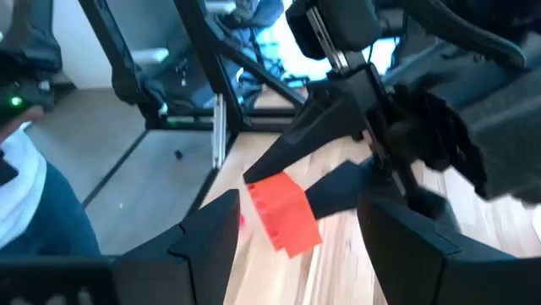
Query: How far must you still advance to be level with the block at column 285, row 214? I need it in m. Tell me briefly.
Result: Close to 0.018 metres.
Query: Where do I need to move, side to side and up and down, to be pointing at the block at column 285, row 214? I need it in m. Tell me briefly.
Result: Needs 0.006 metres left and 0.018 metres down to point at the block at column 285, row 214.
